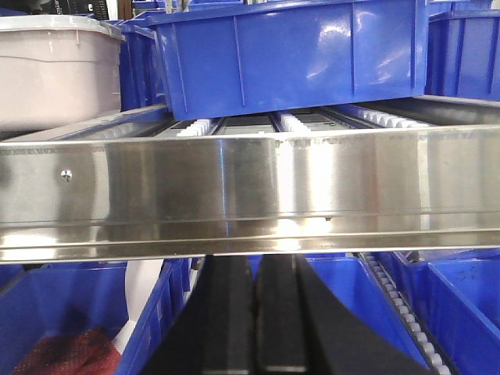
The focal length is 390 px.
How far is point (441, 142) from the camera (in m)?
0.289
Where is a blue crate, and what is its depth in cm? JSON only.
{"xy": [237, 60], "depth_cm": 64.4}
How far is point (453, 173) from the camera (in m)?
0.297
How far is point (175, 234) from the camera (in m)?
0.313
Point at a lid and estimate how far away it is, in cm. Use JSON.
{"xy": [44, 21], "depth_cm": 50.8}
